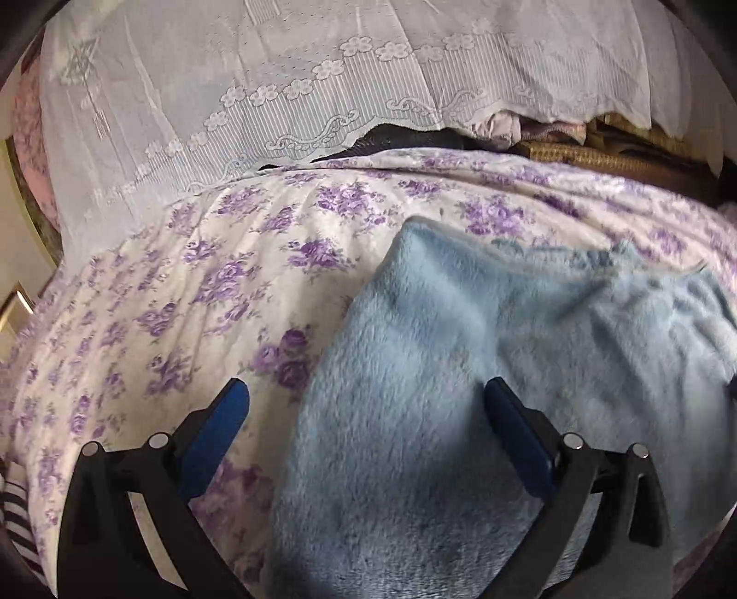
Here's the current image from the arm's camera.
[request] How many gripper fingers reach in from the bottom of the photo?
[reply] There are two gripper fingers.
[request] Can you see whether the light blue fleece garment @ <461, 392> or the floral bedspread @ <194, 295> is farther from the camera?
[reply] floral bedspread
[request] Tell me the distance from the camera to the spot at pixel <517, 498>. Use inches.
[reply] 2.9
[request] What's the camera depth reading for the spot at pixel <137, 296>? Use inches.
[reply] 10.3
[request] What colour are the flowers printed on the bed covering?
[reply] Purple
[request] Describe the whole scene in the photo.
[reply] A light blue, fuzzy piece of fabric lies on a bed covered with a pale sheet patterned with purple flowers. Sheer white fabric with embroidered flowers hangs along the far side of the bed. Two dark gripper fingers with blue pads reach in from the bottom of the view.
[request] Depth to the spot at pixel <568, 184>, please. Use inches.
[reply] 9.3
